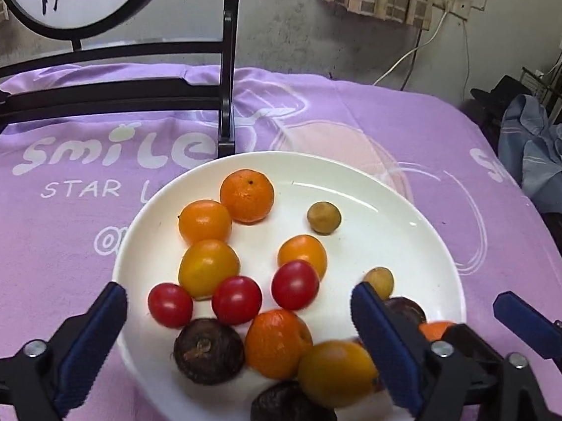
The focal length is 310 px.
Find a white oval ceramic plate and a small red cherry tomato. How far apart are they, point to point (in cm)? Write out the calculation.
White oval ceramic plate: pixel (381, 230), depth: about 24.9 cm
Small red cherry tomato: pixel (296, 282), depth: about 17.7 cm
Gap in the image plane: about 9.5 cm
Depth gap = 24.9 - 17.7 = 7.2 cm
Straight-line distance = sqrt(gap in the image plane^2 + depth gap^2) = sqrt(9.5^2 + 7.2^2) = 11.9 cm
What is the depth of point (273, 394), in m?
0.140
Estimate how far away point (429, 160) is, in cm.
32.6
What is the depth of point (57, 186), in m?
0.267
